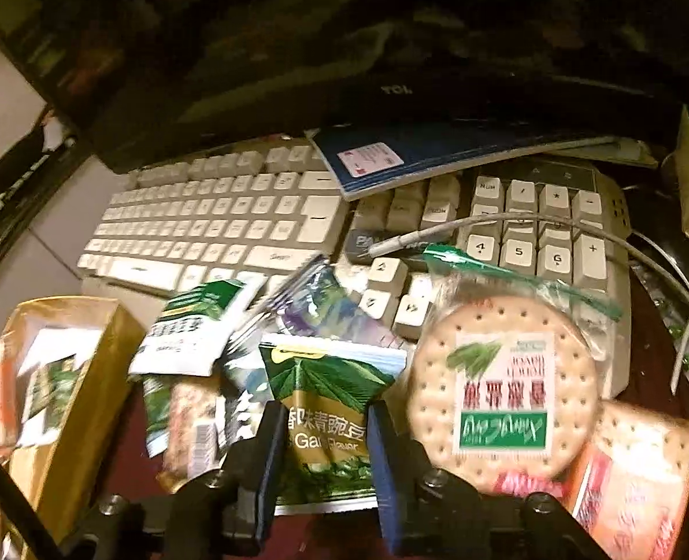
Question: Tell me if the white keyboard near (215, 223) is nearer to the camera than 20 inches.
Answer: Yep.

Question: Tell me if the green pea packet near (325, 390) is nearer to the camera than 1.8 inches.
Answer: Nope.

Question: Tell me if the white-green packet near (192, 327) is nearer to the camera than 4 inches.
Answer: Nope.

Question: Tell me if the surface at (397, 442) is nearer to the camera than 2.1 inches.
Answer: Nope.

